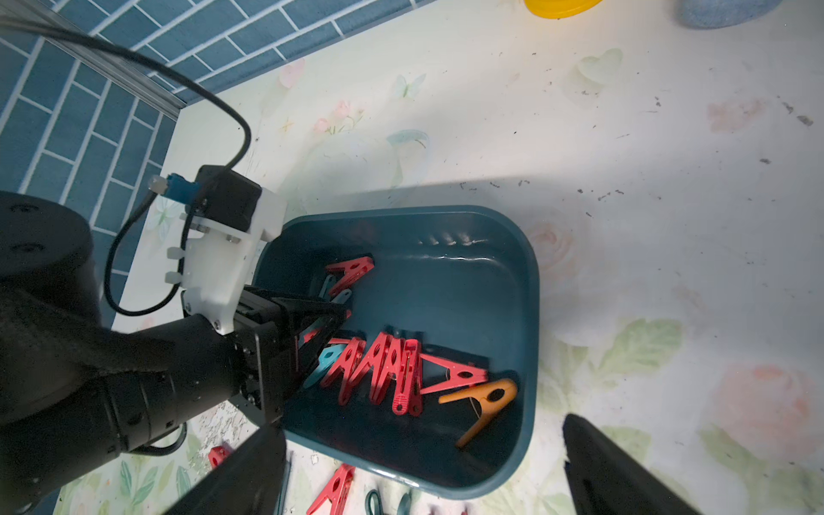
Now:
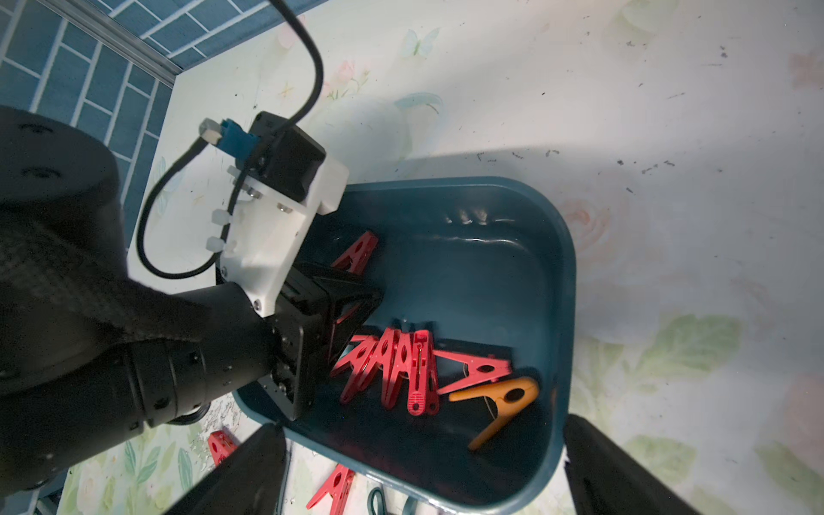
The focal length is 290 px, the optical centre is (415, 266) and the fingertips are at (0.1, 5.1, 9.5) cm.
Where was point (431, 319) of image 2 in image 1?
[421, 329]
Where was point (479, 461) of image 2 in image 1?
[465, 456]
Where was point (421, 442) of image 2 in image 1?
[413, 441]
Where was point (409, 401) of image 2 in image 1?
[394, 402]
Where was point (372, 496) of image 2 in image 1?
[369, 498]
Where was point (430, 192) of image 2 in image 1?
[415, 218]
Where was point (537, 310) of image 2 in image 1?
[514, 318]
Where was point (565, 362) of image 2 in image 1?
[533, 366]
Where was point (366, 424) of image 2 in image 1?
[361, 425]
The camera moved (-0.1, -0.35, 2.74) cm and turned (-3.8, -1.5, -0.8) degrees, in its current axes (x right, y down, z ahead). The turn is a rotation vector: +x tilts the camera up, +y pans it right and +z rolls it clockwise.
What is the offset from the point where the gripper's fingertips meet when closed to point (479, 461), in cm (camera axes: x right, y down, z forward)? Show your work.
Match in image 1: (465, 456)
Lens distortion: small
Without the rotation = (465, 456) rotated by (3.8, 1.5, 0.8) degrees = (468, 431)
Parallax in y = 431 - 461 = -30 px
Pixels from centre = 431 - 266 = 165 px
Depth = (focal length × move down - pixels from centre × move ahead) / parallax = (290 × (-0.35) - 165 × 2.74) / (-30) = (-101.5 - 452.1) / (-30) = -553.6 / (-30) = 18.5 cm
Right of the camera ≈ 4.0 cm
Down from the camera ≈ 11.6 cm
Offset = (right, down, depth) - fingertips = (4.0, 11.6, 18.5) - (0.1, 5.1, 9.5) = (3.9, 6.5, 9.0) cm
Between the fingers? no
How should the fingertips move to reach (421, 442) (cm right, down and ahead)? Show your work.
Match in image 1: (413, 441)
Lens distortion: small
Without the rotation = (413, 441) rotated by (3.8, 1.5, 0.8) degrees = (418, 416)
Parallax in y = 416 - 442 = -26 px
Pixels from centre = 416 - 266 = 150 px
Depth = (focal length × move down - pixels from centre × move ahead) / parallax = (290 × (-0.35) - 150 × 2.74) / (-26) = (-101.5 - 411) / (-26) = -512.5 / (-26) = 19.7 cm
Right of the camera ≈ 0.4 cm
Down from the camera ≈ 11.1 cm
Offset = (right, down, depth) - fingertips = (0.4, 11.1, 19.7) - (0.1, 5.1, 9.5) = (0.3, 6.0, 10.2) cm
Between the fingers? no
